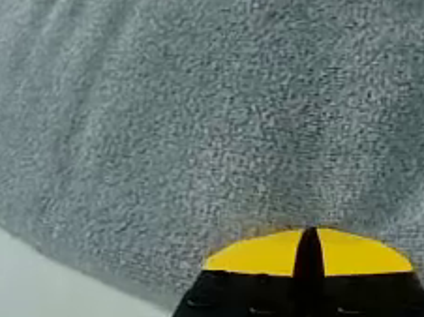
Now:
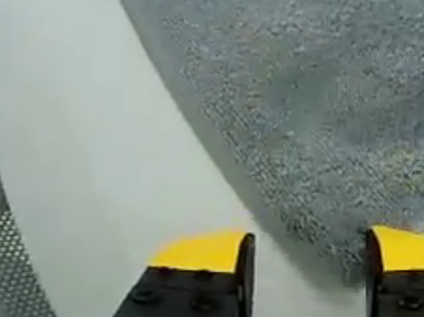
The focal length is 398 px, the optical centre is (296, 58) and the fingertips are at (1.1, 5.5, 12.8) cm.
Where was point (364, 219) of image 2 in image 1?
out of view
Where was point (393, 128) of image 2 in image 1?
[401, 184]
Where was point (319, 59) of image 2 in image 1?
[284, 185]
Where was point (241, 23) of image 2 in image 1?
[189, 212]
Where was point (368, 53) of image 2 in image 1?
[319, 140]
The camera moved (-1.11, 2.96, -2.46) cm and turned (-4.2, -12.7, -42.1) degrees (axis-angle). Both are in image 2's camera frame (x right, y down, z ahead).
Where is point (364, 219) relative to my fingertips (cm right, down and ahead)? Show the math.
In image 1: out of view, so can't triangulate
Depth ≈ 13.0 cm
Right of the camera ≈ 2.4 cm
Down from the camera ≈ 5.7 cm
From the fingertips = (right, down, depth) − fingertips = (2.4, 5.7, 13.0) − (1.1, 5.5, 12.8) = (1.3, 0.2, 0.2) cm
Between the fingers? yes
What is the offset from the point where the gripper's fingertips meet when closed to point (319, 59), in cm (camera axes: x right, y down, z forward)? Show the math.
In image 1: (284, 185)
Lens distortion: small
Corrected for the turn = (284, 185) rotated by (4.2, 12.7, 42.1) degrees = (294, 146)
Parallax in y = 146 − 59 = 87 px
Pixels from centre = 146 − 58 = 88 px
Depth = (focal length × move down − pixels from centre × move ahead) ÷ parallax = (398 × 2.96 − 88 × (-2.46)) ÷ 87 = (1178.08 − (-216.48)) ÷ 87 = 1394.56 ÷ 87 = 16.0 cm
Right of the camera = (x − centre x) × depth ÷ focal length = (319 − 296) × 16.0 ÷ 398 = 0.9 cm
Down from the camera = (y − centre y) × depth ÷ focal length = (59 − 58) × 16.0 ÷ 398 = 0.0 cm
From the fingertips = (right, down, depth) − fingertips = (0.9, 0.0, 16.0) − (1.1, 5.5, 12.8) = (-0.2, -5.5, 3.2) cm
Between the fingers? no
